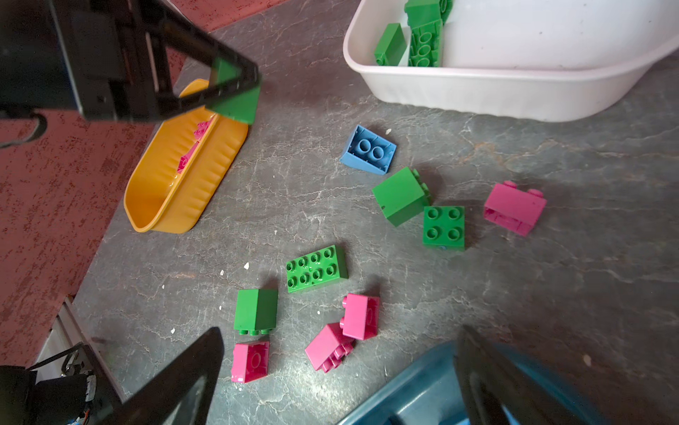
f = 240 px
Looking at this photo, what's the depth of the small green square brick at (444, 219), in centimetres? Answer in JSON. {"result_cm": 19.8}
how far left or right do the fingers have to go to be in line with the small green square brick at (444, 219)
Measure in centimetres. Answer in JSON. Positive means right. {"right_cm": 9.3}
Figure out the distance from the fingertips to the pink brick at (361, 315). Measure in centimetres. Answer in JSON. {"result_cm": 11.0}
